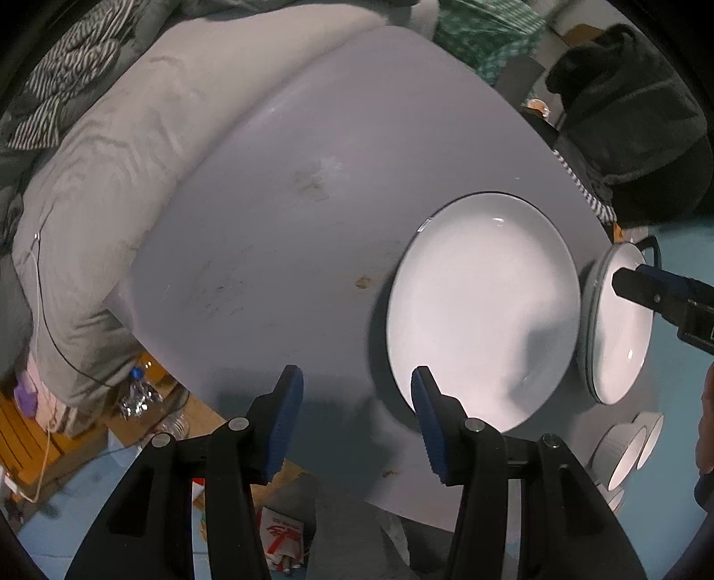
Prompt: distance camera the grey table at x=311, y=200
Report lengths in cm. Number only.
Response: 17.5

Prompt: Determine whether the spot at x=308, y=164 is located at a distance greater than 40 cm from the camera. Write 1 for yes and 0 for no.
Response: 0

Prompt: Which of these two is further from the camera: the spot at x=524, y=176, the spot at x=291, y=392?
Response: spot at x=524, y=176

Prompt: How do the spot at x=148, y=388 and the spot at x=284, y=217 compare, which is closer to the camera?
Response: spot at x=284, y=217

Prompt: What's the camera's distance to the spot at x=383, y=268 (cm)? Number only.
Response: 18.5

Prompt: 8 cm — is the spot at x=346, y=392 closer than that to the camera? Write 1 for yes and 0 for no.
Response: 0

